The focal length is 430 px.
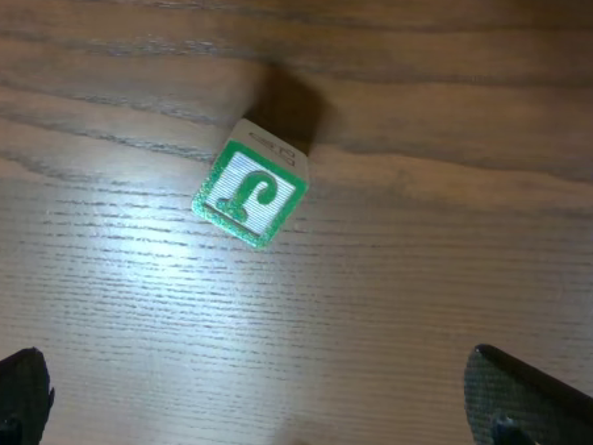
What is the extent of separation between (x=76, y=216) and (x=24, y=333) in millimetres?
80

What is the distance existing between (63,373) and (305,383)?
0.129m

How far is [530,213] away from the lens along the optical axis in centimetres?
17.4

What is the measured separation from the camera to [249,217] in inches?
5.61

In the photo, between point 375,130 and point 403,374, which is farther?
point 403,374

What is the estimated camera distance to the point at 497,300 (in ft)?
0.631

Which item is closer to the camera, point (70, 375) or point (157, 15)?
point (157, 15)

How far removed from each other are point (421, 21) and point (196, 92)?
8.0 cm

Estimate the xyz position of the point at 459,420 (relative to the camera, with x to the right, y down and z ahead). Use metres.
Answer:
(0.082, 0.100, 0.224)

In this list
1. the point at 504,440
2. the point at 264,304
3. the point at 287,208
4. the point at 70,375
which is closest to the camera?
the point at 504,440

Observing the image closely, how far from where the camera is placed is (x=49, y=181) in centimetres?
16.9

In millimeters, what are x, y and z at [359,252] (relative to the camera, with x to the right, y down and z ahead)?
(26, 12, 182)

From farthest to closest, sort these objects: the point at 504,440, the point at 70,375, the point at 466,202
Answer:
the point at 70,375, the point at 466,202, the point at 504,440

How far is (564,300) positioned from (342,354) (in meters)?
0.097

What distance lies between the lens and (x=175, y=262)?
185 millimetres

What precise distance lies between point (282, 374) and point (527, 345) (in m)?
0.113

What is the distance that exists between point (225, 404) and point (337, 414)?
2.31 inches

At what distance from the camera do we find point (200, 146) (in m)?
0.163

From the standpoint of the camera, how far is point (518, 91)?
6.10 inches

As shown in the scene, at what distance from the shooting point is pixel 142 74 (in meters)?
0.151

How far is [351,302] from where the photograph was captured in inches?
7.62

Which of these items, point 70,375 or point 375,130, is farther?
point 70,375

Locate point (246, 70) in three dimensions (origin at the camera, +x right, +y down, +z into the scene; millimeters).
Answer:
(-18, -54, 151)
